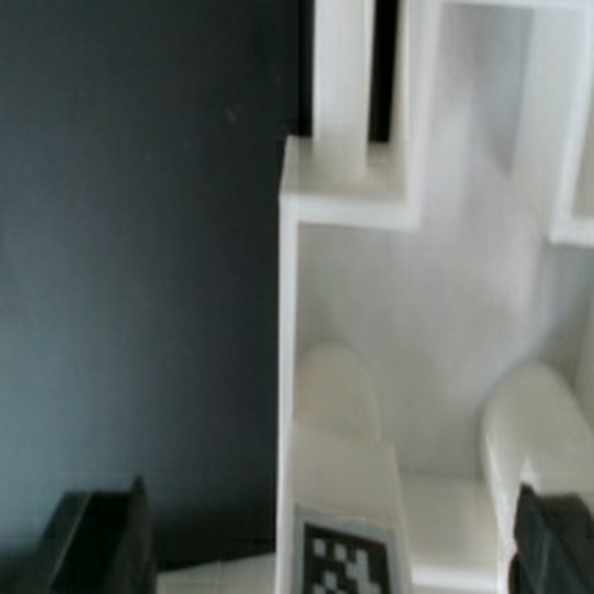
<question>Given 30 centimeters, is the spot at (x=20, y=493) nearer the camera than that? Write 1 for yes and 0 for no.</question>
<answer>1</answer>
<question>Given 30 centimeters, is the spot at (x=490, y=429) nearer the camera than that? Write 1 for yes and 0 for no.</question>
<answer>1</answer>
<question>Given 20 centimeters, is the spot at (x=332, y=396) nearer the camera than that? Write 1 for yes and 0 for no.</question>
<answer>1</answer>
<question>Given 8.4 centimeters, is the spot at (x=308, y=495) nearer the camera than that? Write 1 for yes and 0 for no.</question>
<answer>0</answer>
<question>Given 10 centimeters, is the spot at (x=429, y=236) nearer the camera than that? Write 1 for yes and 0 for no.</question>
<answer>0</answer>
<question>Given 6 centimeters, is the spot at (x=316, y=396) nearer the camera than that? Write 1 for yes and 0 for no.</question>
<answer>0</answer>
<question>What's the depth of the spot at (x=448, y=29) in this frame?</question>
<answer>12 centimeters.</answer>
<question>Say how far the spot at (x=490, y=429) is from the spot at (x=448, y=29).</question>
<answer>8 centimeters.</answer>
